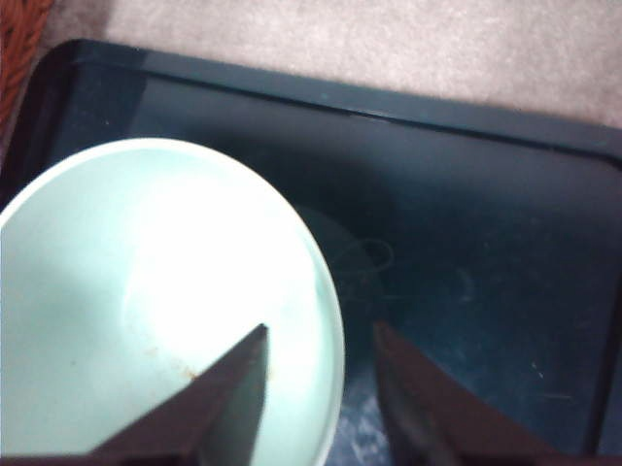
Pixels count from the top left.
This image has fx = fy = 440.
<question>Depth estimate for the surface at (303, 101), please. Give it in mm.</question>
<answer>173 mm</answer>
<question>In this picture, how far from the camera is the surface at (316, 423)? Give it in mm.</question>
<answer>114 mm</answer>
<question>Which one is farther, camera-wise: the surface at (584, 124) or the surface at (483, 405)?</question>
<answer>The surface at (584, 124)</answer>
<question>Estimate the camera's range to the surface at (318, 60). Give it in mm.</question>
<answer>179 mm</answer>
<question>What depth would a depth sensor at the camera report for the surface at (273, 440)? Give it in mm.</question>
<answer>132 mm</answer>
